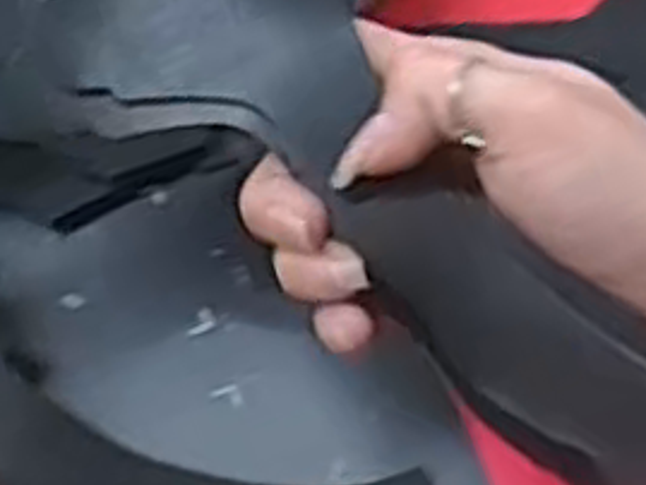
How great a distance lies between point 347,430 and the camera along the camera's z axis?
0.425 m

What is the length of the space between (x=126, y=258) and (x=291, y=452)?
0.081 meters

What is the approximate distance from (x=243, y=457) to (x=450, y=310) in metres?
0.090

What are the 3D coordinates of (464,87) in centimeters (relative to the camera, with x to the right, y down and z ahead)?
(3.2, -3.5, 33.4)

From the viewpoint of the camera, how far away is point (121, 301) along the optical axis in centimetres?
44.8

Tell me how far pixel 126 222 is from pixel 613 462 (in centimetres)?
17.6

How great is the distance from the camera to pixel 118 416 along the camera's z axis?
0.431 m

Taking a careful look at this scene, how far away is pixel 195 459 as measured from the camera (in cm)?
42.3

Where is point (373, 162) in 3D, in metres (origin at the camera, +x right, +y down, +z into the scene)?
(0.012, -0.019, 0.346)

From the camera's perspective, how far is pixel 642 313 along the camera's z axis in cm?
34.7

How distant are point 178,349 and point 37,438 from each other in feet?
0.190

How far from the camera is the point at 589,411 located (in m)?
0.360

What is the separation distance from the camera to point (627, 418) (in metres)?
0.358

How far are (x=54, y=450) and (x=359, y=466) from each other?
0.085 metres

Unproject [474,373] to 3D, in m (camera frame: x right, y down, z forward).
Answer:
(0.038, 0.032, 0.367)

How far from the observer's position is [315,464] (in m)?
0.421

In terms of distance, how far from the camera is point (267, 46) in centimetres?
36.5

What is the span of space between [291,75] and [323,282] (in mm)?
52
